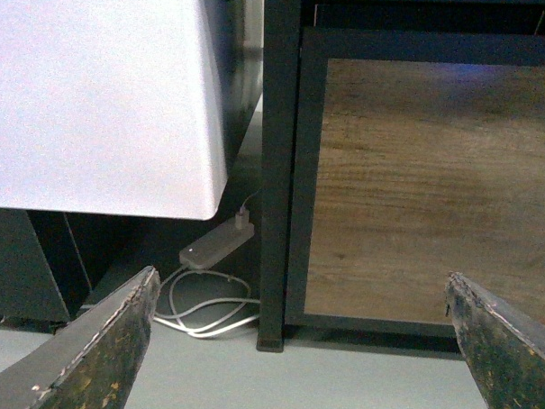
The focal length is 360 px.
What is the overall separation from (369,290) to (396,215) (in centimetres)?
14.3

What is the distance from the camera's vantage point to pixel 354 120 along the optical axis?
1.335 feet

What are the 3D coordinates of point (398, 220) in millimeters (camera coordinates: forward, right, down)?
(474, 166, 21)

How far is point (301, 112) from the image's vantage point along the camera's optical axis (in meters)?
0.405

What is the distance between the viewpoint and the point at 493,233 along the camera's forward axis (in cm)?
47.1

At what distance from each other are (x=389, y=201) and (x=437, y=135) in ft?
0.322

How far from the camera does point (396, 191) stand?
450mm

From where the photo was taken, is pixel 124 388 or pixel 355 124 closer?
pixel 124 388

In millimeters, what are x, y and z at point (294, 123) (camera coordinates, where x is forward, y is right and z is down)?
(412, 25, -92)

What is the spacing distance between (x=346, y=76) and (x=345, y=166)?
0.106 meters

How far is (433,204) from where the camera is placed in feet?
1.493

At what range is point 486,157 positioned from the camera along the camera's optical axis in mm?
416

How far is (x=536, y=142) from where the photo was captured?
1.324ft

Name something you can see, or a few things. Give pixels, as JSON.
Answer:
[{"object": "white power strip", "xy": [218, 241]}]

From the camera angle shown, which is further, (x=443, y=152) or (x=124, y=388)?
(x=443, y=152)

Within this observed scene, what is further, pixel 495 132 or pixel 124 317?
pixel 495 132

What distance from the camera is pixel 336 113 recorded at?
0.404 metres
